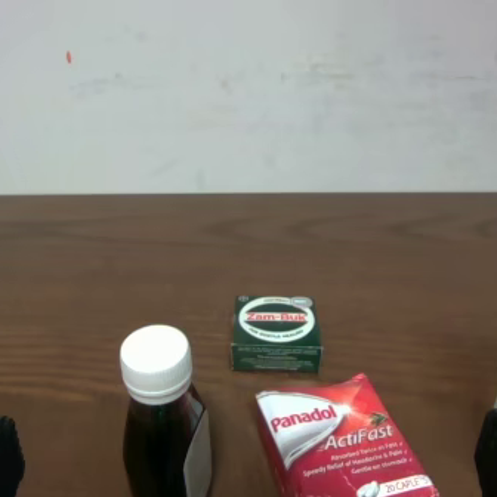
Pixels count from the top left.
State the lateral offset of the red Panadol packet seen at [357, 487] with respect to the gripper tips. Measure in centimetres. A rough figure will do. right by 6 cm
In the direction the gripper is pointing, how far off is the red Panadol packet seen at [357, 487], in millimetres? roughly 88 mm
